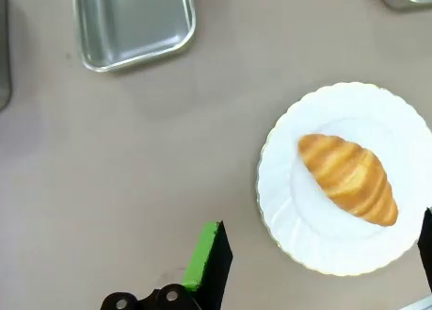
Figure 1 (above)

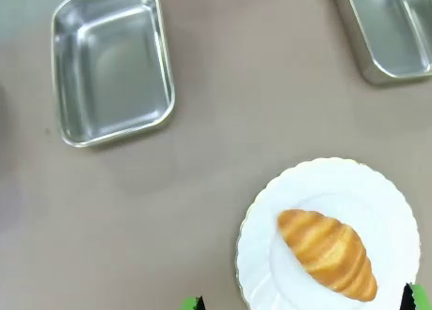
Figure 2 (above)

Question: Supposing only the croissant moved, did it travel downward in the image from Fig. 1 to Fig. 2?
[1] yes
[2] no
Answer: [1]

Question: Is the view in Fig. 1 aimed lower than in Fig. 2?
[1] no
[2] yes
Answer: [2]

